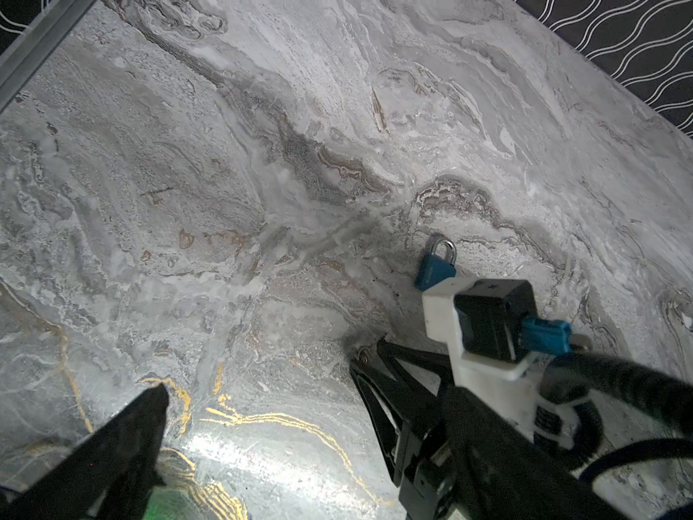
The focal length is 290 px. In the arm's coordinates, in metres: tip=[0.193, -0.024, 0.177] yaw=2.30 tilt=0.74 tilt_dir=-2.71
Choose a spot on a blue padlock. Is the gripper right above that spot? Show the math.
Blue padlock: pixel (437, 269)
Spot straight below the gripper: (254, 354)
Gap right in the image ≈ 0.183 m
Gap up in the image ≈ 0.073 m
Image right, in the arm's axes = (cos(yaw), sin(yaw)) = (cos(2.30), sin(2.30)) = (-0.666, 0.746)
Image up, in the arm's axes = (-sin(yaw), cos(yaw)) = (-0.746, -0.666)
Move = gap right * image right + gap up * image up = 0.183 * (-0.666, 0.746) + 0.073 * (-0.746, -0.666) = (-0.176, 0.088) m
Target = tip + move = (0.193, -0.024) + (-0.176, 0.088) = (0.017, 0.064) m
Distance to move = sqrt((-0.176)^2 + 0.088^2) = 0.197 m
Lined up (within 0.02 m)? 0.197 >= 0.02, so no
